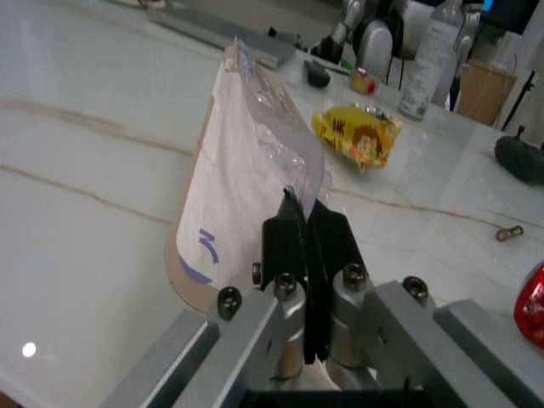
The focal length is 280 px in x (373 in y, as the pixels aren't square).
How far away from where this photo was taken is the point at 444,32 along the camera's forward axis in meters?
0.493

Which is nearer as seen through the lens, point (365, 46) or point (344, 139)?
point (344, 139)

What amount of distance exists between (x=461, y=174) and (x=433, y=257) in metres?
0.227

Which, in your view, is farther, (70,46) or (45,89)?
(70,46)

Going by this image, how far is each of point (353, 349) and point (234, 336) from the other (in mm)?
46

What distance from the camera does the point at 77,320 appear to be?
0.495 ft

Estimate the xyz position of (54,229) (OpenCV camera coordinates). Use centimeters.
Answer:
(-14.7, 1.2, 18.7)

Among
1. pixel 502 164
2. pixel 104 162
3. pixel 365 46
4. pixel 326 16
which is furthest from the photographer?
pixel 326 16

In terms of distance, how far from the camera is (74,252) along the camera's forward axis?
0.587ft

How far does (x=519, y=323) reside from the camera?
0.203 m

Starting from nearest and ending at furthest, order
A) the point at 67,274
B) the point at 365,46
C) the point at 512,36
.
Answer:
the point at 67,274, the point at 365,46, the point at 512,36

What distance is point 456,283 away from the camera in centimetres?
24.4

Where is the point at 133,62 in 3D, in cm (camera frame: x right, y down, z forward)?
(-20.8, -16.5, 41.9)

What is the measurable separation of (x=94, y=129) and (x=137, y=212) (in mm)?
115

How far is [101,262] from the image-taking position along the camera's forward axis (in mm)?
178

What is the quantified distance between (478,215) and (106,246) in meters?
0.405

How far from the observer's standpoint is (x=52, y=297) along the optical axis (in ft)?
0.515

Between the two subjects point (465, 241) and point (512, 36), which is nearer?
point (465, 241)

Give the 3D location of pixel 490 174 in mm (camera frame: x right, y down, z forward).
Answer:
(371, -39, 456)

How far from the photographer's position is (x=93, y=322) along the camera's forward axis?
6.00 inches

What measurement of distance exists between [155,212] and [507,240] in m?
0.385

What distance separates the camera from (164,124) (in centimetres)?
31.5

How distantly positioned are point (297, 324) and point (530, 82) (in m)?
2.222
